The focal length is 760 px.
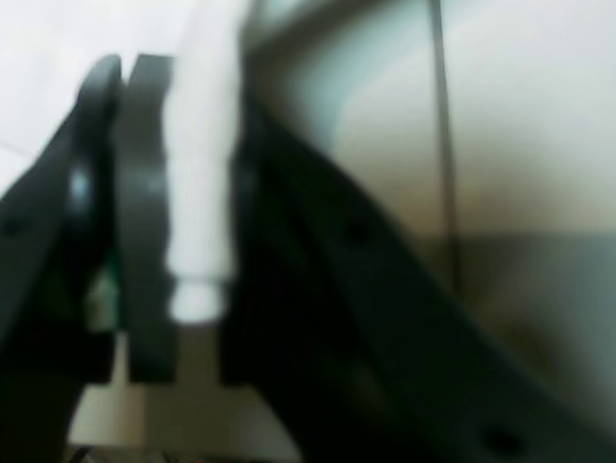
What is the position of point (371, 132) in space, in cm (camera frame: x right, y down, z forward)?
(0.9, -1.4, 11.1)

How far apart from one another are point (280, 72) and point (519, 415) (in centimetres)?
6.4

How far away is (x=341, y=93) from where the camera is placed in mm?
111

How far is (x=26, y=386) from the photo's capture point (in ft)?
0.23

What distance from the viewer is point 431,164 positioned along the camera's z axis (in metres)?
0.11

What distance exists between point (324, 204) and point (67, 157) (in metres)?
0.03

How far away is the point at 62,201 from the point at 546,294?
0.07m

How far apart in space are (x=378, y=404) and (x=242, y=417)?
0.06 meters

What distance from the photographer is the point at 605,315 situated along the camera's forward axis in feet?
0.36

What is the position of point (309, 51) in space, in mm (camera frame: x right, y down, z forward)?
(0, -26, 111)

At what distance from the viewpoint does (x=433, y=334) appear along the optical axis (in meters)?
0.07

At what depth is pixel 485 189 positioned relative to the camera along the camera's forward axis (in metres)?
0.11

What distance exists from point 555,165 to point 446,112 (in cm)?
1.5

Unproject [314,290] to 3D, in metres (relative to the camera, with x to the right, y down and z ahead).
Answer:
(0.000, 0.006, 0.081)

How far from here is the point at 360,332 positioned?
0.232 feet

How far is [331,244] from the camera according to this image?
3.16 inches

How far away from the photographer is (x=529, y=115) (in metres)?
0.10
